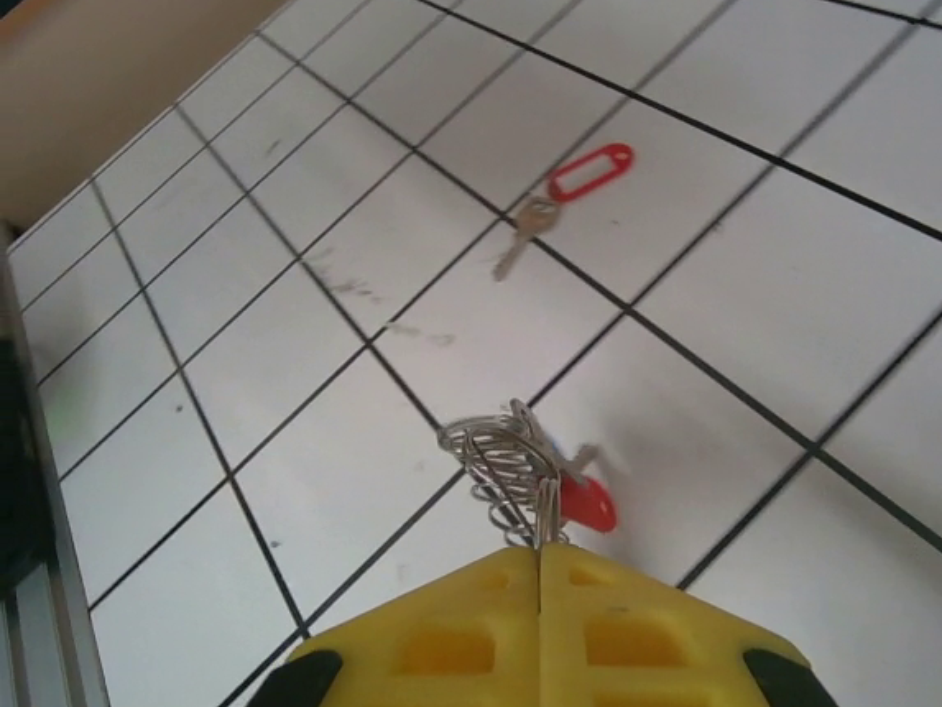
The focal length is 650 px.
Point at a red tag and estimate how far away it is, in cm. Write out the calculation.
Location: (615, 155)
Opposite edges: (547, 193), (632, 150)
Size in pixels = sqrt((632 - 547)^2 + (193 - 150)^2) = 95 px
Physical size ≈ 5.0 cm
Depth = focal length * physical size / size in pixels = 650 * 5.0 / 95 = 34.2 cm
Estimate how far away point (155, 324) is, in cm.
43.2
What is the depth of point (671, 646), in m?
0.07
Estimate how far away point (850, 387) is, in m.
0.24
